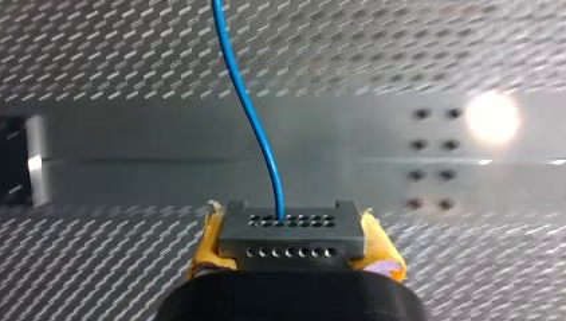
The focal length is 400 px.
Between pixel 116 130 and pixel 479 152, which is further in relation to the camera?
pixel 116 130

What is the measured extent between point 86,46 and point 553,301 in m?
0.555

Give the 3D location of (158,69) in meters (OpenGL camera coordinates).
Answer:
(-0.129, 0.095, -0.425)

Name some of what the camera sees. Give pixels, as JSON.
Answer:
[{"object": "grey connector", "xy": [291, 233]}]

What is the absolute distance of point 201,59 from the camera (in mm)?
419

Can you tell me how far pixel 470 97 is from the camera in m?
0.394

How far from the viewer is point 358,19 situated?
39.5 cm

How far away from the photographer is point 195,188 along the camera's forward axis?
0.441 m

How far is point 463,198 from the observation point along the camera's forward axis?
409mm

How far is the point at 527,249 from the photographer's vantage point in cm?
40.9

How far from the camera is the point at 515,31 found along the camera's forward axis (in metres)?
0.380

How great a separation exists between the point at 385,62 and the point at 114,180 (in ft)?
1.032

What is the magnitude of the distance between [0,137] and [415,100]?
450 millimetres

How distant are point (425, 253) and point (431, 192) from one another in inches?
2.56

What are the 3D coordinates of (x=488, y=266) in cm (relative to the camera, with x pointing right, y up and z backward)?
(21.3, -11.0, -41.7)

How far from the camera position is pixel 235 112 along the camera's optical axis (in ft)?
1.388

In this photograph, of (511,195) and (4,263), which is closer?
(511,195)

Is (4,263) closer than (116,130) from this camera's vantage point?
No
